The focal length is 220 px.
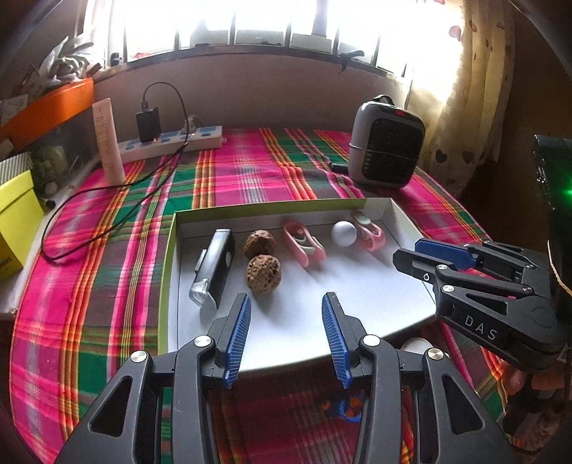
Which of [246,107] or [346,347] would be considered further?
[246,107]

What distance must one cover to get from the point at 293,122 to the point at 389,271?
1.623ft

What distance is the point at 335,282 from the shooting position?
7.65 inches

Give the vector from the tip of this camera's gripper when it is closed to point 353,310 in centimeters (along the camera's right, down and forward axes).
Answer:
(5.8, 2.3, 4.6)

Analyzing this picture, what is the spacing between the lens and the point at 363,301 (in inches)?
7.20

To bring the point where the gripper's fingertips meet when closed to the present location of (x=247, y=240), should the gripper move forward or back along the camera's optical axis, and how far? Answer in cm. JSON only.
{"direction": "forward", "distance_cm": 5.3}

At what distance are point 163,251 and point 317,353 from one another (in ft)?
0.567

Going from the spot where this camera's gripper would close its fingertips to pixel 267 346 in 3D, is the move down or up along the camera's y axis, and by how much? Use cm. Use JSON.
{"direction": "down", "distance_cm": 4.1}

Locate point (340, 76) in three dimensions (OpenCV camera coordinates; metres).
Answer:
(0.152, -0.462, 0.472)

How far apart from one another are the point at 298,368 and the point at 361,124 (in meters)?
0.299

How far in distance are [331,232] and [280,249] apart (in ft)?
0.181

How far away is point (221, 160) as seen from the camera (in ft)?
1.120

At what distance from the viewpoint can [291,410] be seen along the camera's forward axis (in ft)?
0.386

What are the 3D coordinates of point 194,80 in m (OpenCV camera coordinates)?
(-0.220, -0.391, 0.390)

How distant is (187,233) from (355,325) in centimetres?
18.3

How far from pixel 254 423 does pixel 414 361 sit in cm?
11.1

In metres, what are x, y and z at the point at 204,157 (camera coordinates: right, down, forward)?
(-0.141, -0.147, 0.346)

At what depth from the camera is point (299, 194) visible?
0.946ft

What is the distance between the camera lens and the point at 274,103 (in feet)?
1.609

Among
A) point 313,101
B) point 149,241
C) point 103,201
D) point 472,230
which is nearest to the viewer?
point 149,241

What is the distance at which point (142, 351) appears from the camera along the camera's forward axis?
0.065 meters

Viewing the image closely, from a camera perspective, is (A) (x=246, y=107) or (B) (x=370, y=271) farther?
(A) (x=246, y=107)

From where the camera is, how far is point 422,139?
26.5 centimetres

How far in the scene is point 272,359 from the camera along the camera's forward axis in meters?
0.142

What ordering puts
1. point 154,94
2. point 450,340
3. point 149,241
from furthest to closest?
1. point 154,94
2. point 149,241
3. point 450,340

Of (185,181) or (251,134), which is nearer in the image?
(185,181)

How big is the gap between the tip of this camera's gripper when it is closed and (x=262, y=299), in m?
0.050
